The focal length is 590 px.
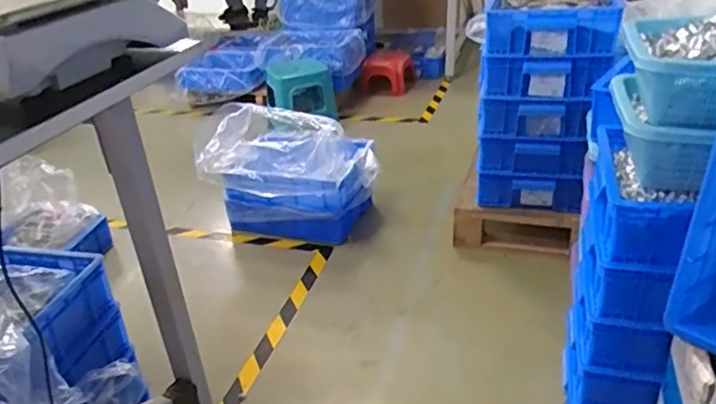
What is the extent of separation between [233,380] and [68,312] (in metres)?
0.457

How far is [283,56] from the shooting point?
2.616 m

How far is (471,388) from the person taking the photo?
1.461 metres

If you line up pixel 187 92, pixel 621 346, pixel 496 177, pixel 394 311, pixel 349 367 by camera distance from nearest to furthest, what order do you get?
pixel 621 346 < pixel 349 367 < pixel 394 311 < pixel 496 177 < pixel 187 92

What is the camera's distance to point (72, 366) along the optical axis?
0.922 meters

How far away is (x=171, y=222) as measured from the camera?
2020 mm

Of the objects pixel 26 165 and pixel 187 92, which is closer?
pixel 26 165

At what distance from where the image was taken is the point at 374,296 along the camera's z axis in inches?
59.70

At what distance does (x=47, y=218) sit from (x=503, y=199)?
1355 mm

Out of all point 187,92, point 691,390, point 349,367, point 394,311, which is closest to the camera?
point 691,390

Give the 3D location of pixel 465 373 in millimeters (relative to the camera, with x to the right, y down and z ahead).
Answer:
(270, 432, 1474)

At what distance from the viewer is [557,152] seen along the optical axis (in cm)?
154.9

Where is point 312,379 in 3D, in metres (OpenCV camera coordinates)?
(-0.102, 0.398, 1.294)

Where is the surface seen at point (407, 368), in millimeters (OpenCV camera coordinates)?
(124, 415, 1457)

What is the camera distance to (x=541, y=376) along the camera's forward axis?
1.486 m

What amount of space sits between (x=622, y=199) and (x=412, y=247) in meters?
0.868

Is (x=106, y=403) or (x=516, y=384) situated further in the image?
(x=516, y=384)

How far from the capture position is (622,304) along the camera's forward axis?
3.059ft

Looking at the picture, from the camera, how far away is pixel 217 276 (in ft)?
5.484

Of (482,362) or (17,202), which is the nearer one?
(482,362)

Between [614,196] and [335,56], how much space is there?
1.732 meters

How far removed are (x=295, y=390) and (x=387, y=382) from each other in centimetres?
22.5

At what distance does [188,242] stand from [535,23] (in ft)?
3.699
